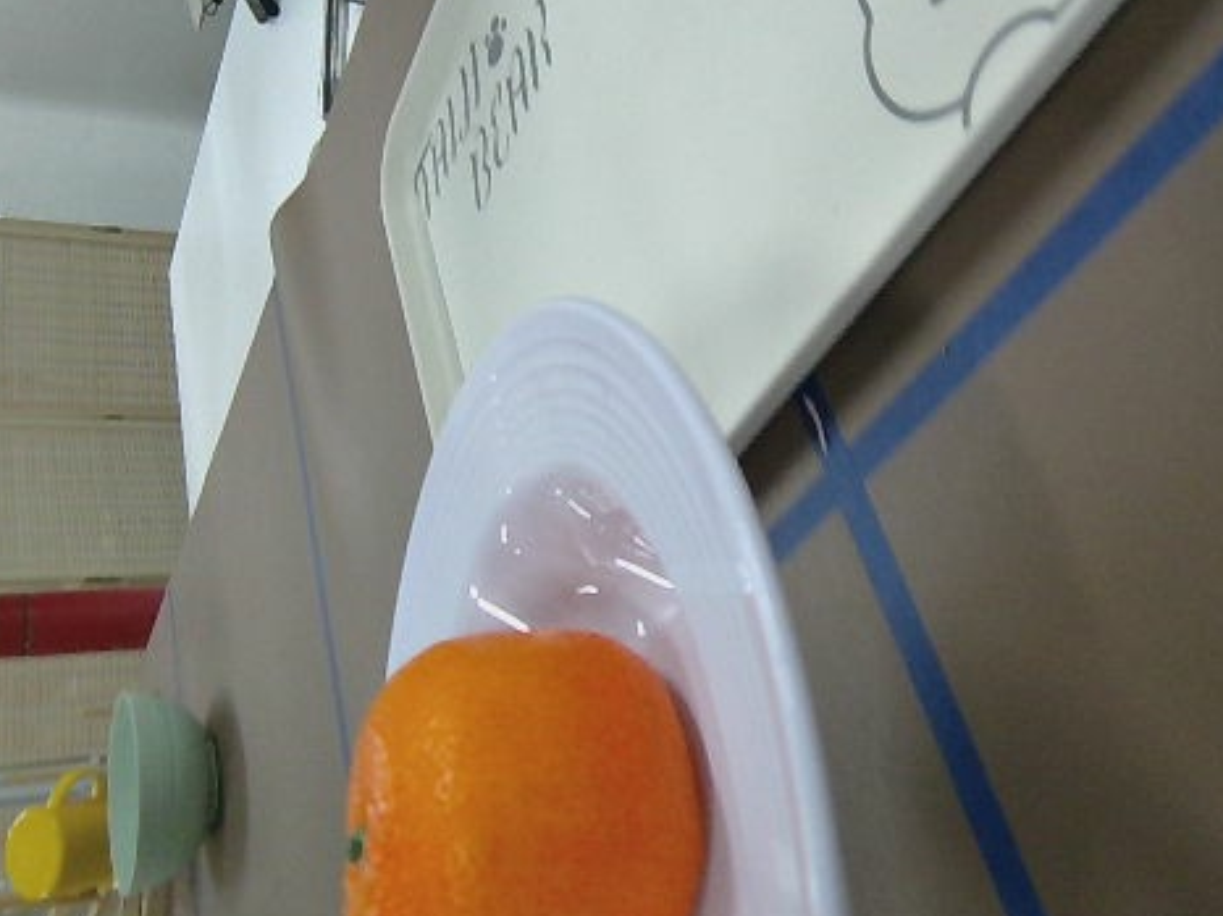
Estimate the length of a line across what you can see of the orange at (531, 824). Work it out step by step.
Real size ≈ 5.4 cm
Endpoints: (350, 824), (704, 824)
Size in pixels = 704 - 350 = 354 px
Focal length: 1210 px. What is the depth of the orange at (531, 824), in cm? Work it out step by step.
Depth = focal length × real size / size in pixels = 1210 × 5.4 / 354 = 18.5 cm
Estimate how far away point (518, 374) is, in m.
0.234
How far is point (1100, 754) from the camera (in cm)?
22.4
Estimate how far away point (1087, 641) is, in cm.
22.7
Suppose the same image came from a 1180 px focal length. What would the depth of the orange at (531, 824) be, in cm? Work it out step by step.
Depth = focal length × real size / size in pixels = 1180 × 5.4 / 354 = 18.0 cm
